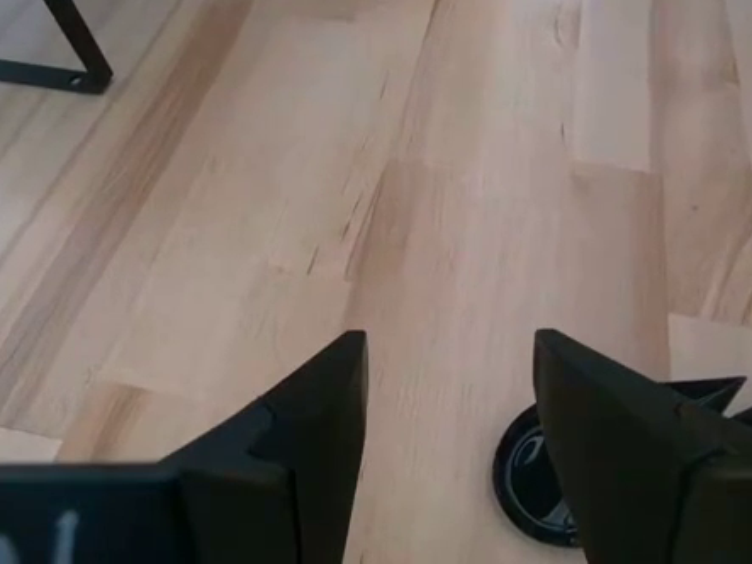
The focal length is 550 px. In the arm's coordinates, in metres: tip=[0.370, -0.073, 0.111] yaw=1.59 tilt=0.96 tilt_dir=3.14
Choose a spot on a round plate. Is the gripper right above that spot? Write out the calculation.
Round plate: at (532, 478)
Spot straight below the gripper: (424, 493)
Error right in the picture ≈ 0.039 m
Error up in the picture ≈ 0.003 m
Picture right, in the arm's axes = (cos(yaw), sin(yaw)) = (cos(1.59), sin(1.59)) = (-0.019, 1.000)
Picture up, in the arm's axes = (-sin(yaw), cos(yaw)) = (-1.000, -0.019)
Move = error right × picture right + error up × picture up = 0.039 × (-0.019, 1.000) + 0.003 × (-1.000, -0.019) = (-0.004, 0.039) m
Target = tip + move = (0.370, -0.073) + (-0.004, 0.039) = (0.366, -0.034) m
Distance to move = √((-0.004)² + 0.039²) = 0.039 m
Lined up (within 0.02 m)? 0.039 ≥ 0.02, so no
